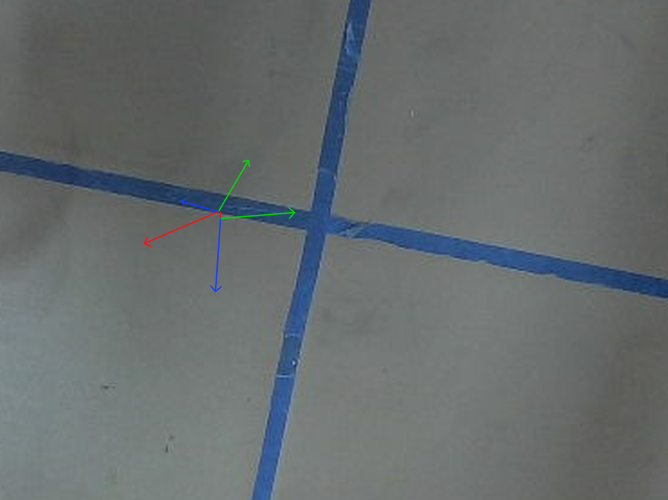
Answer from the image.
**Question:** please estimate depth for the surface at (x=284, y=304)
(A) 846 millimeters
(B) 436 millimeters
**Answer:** (B)

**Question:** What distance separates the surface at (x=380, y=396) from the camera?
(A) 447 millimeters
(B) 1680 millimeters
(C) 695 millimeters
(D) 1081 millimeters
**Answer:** (A)

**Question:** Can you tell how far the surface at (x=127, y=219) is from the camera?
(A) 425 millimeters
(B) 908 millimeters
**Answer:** (A)

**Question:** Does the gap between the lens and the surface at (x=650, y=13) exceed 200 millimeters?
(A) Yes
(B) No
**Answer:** (A)

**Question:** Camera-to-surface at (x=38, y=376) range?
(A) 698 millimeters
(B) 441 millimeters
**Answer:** (B)

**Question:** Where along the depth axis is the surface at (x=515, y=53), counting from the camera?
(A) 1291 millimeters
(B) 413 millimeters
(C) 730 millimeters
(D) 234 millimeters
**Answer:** (B)

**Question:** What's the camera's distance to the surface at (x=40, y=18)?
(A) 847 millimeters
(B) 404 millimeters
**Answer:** (B)

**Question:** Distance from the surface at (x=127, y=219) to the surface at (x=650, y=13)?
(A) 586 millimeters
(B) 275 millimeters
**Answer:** (B)

